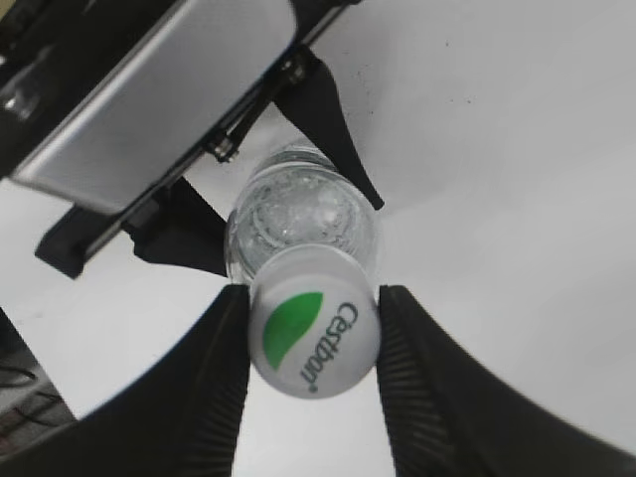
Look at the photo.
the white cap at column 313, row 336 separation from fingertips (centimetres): 1.3
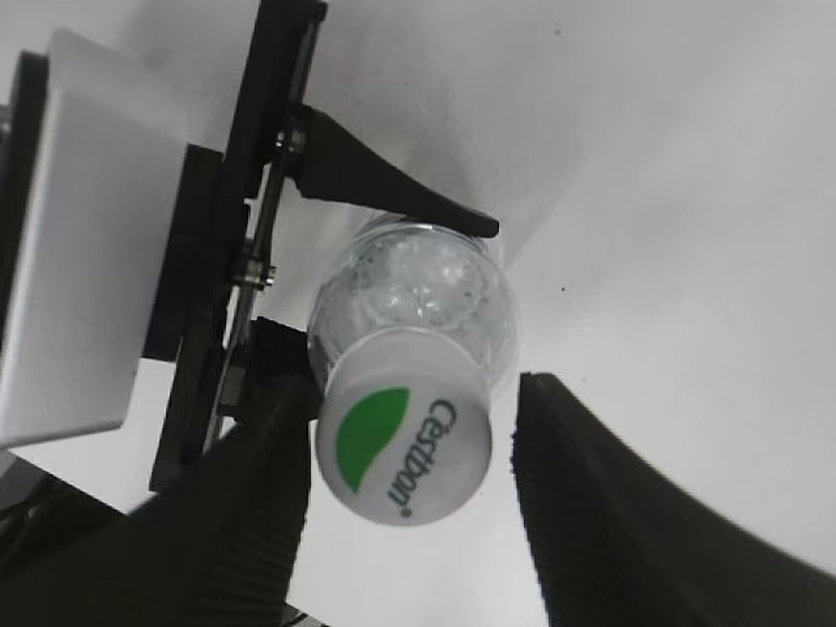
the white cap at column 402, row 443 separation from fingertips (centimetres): 1.1
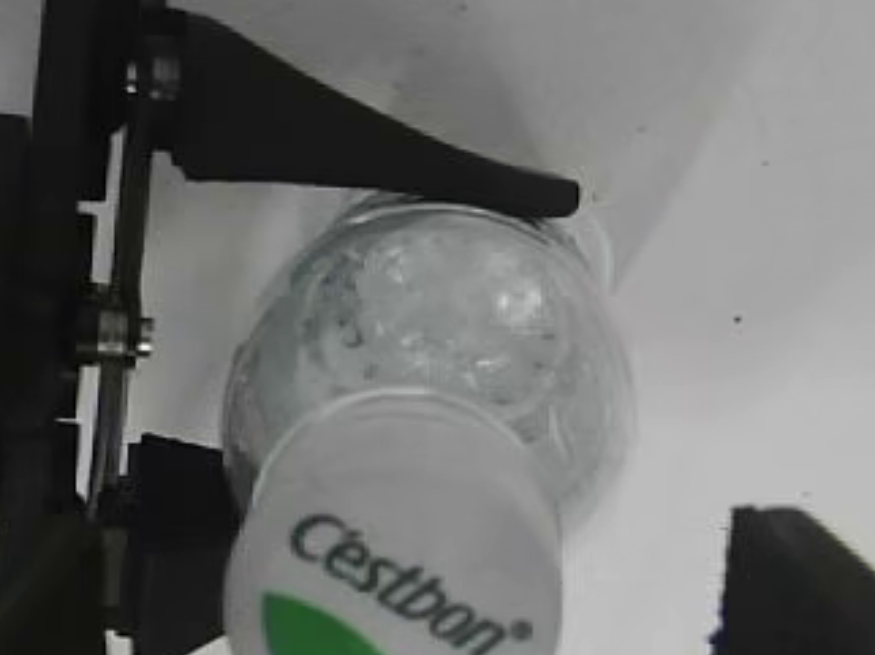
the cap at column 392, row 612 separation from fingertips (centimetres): 0.3
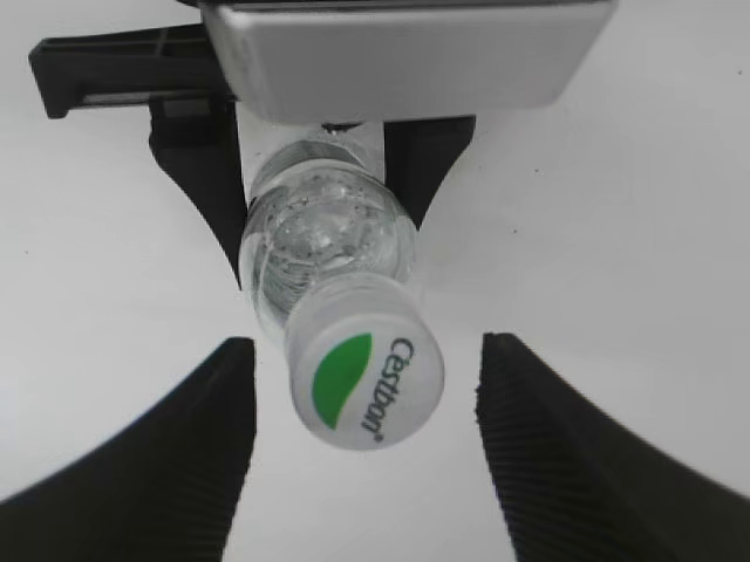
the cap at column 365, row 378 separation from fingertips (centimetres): 1.0
